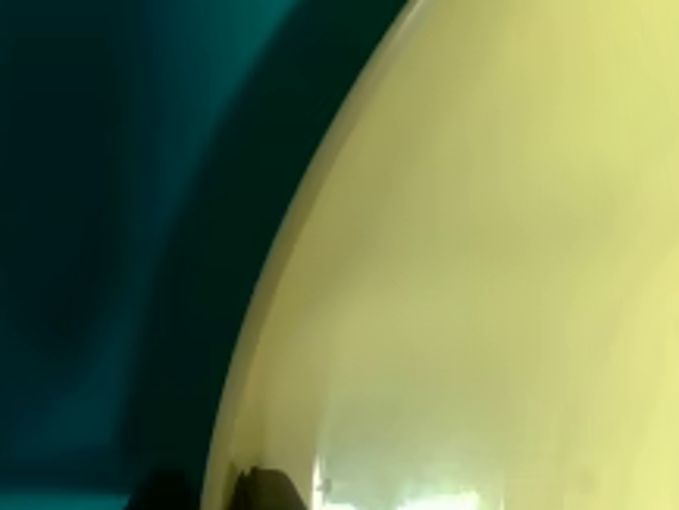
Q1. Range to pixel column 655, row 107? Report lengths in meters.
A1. 0.102 m

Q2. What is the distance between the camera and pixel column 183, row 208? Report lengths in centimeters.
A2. 9.8 cm

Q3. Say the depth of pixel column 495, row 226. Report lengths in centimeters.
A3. 10.1 cm

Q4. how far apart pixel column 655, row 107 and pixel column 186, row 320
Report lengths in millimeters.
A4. 50 mm

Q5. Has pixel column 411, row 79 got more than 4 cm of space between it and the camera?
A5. yes

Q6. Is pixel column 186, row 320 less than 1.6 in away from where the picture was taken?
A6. no

